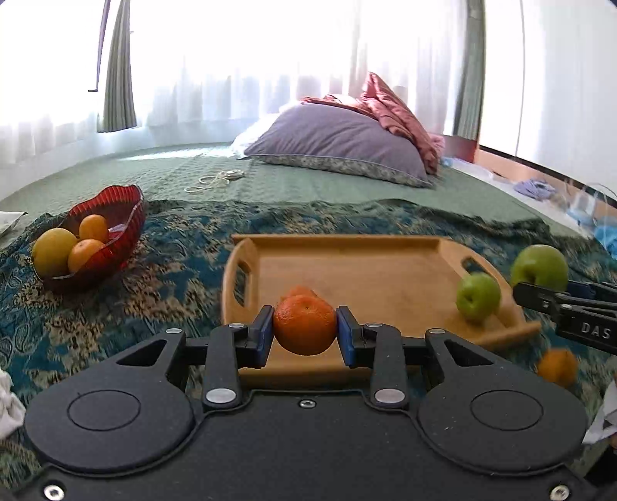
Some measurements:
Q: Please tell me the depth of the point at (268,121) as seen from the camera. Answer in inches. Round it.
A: about 45 inches
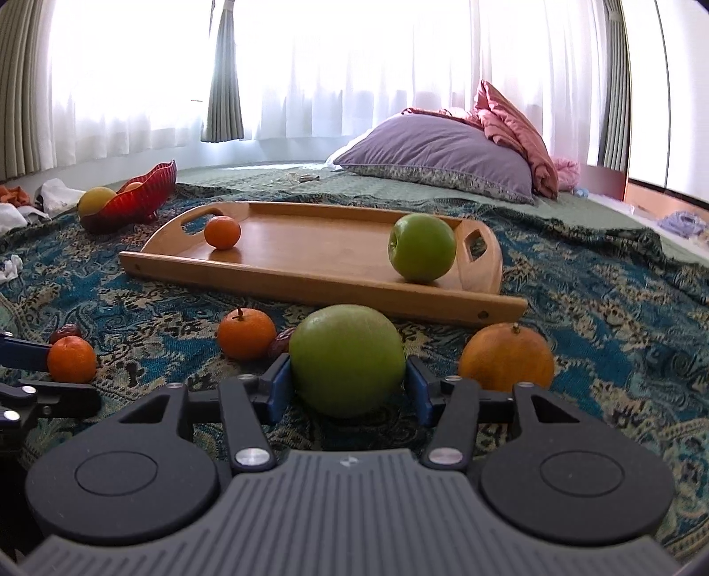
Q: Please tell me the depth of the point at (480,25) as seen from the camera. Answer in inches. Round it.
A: about 48 inches
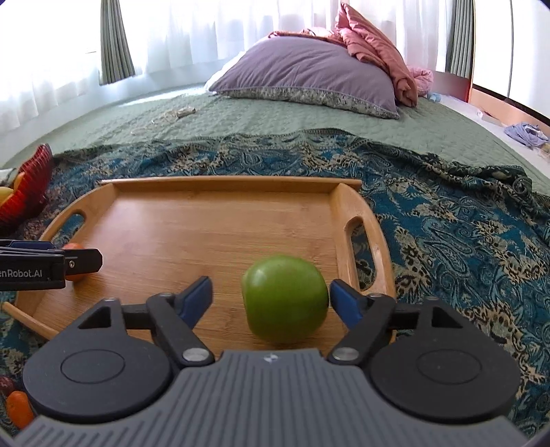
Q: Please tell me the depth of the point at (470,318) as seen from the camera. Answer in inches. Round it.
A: about 6 inches
